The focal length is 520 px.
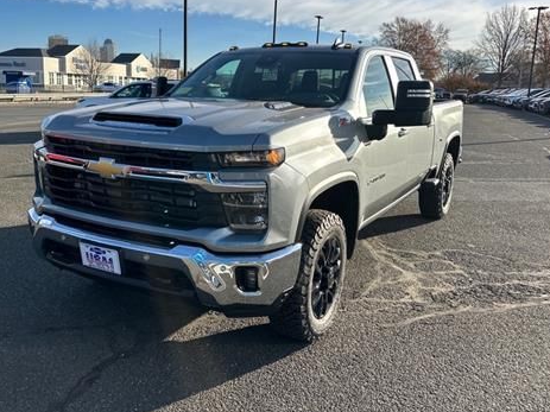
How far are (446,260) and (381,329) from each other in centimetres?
174

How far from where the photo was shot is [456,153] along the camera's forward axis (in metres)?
7.13

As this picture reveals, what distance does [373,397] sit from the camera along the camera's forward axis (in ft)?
9.50

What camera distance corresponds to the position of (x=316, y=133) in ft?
10.3

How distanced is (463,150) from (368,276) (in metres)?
10.9

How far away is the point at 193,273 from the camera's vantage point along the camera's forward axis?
2.69 m

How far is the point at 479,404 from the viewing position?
2.88 m

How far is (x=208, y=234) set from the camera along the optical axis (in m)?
2.71

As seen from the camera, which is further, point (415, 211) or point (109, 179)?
point (415, 211)

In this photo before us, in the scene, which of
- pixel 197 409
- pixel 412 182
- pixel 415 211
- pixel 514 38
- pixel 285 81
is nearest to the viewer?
pixel 197 409

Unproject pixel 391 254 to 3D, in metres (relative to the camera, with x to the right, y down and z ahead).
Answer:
(1.14, 0.47, 5.24)

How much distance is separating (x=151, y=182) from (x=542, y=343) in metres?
2.74

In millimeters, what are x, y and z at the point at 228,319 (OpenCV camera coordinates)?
(-329, 802, 3708)

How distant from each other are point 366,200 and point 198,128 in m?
1.64

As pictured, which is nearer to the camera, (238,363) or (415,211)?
(238,363)

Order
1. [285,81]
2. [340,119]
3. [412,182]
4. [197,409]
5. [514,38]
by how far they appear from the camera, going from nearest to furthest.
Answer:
1. [197,409]
2. [340,119]
3. [285,81]
4. [412,182]
5. [514,38]

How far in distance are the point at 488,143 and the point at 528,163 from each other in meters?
4.62

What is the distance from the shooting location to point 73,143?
3088 millimetres

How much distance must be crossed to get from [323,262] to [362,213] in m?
0.69

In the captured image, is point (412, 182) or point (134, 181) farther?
point (412, 182)

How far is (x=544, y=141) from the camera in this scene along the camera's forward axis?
57.1ft

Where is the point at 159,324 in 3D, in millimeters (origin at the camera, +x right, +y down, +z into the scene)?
(-801, 823, 3621)

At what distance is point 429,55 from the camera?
2780 inches
